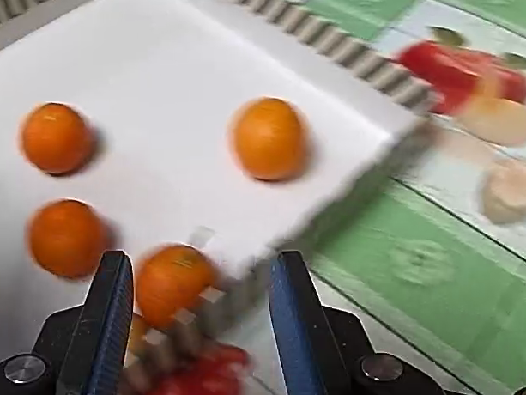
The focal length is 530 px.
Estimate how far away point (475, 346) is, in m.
0.162
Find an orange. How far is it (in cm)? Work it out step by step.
Position in the image: (66, 235)
Endpoints: (49, 271), (83, 203)
Size in pixels = sqrt((83 - 49)^2 + (271 - 203)^2) = 76 px
True size ≈ 3.0 cm
Depth = focal length * true size / size in pixels = 530 * 3.0 / 76 = 20.9 cm
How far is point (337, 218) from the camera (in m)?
0.195
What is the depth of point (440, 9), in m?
0.303
